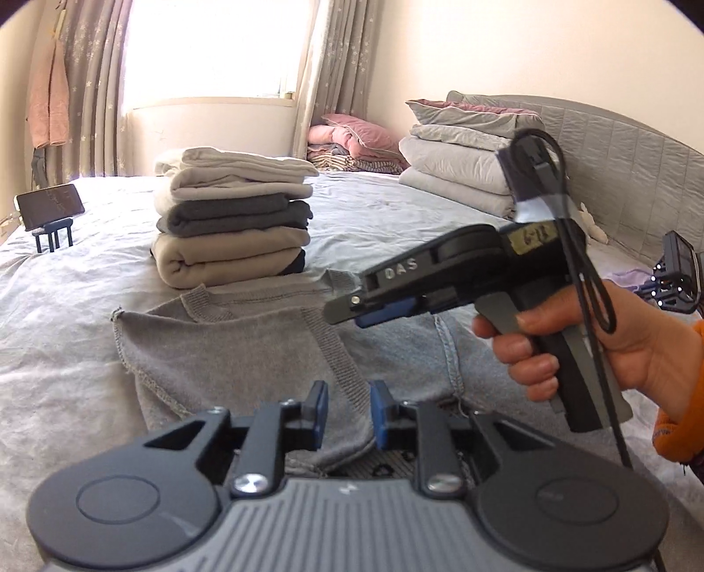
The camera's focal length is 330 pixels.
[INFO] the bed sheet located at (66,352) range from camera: 207 mm
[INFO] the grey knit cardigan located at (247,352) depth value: 255 mm
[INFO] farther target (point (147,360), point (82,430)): Point (147,360)
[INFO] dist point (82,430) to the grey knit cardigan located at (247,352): 146 mm
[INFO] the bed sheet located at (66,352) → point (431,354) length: 329 mm
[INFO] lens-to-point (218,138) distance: 2014 mm
